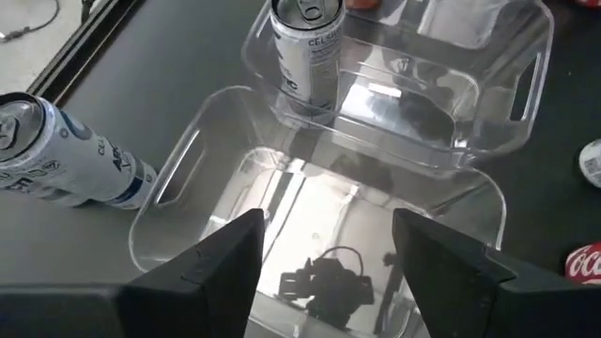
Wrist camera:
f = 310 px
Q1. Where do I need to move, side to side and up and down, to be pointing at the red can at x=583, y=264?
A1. Right: 24 cm, down: 11 cm

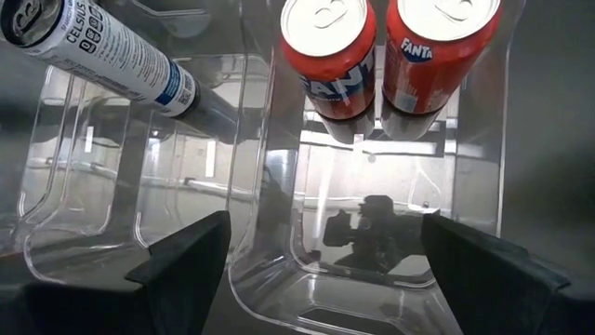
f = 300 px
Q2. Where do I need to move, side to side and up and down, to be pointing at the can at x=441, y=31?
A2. Right: 7 cm, up: 7 cm

